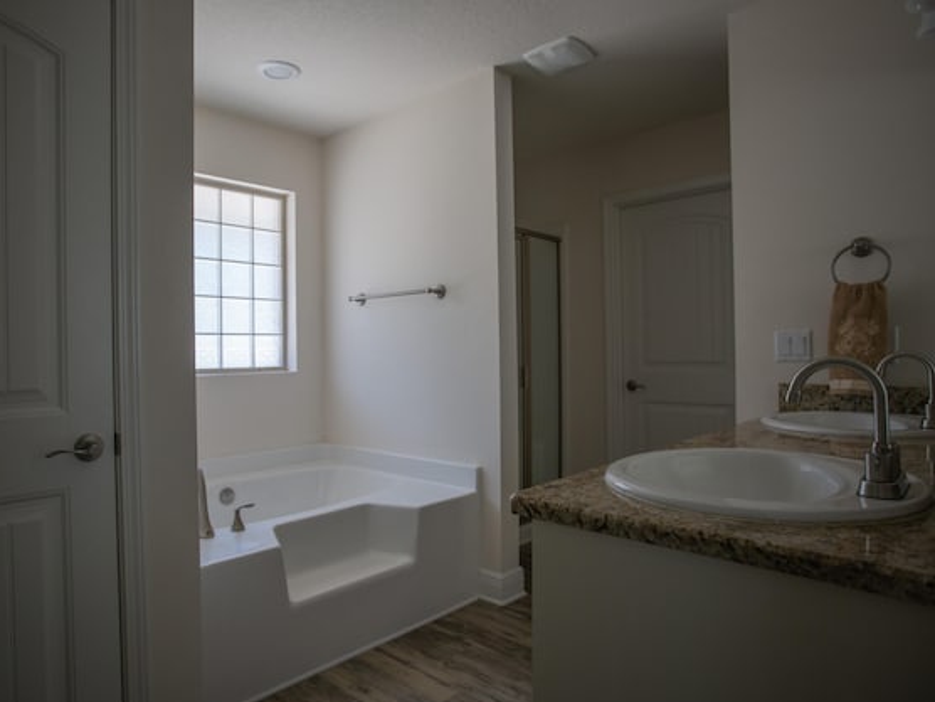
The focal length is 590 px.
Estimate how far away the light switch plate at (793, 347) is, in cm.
205.1
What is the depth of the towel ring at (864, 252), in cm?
189.5
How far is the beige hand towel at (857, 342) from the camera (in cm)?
184.2
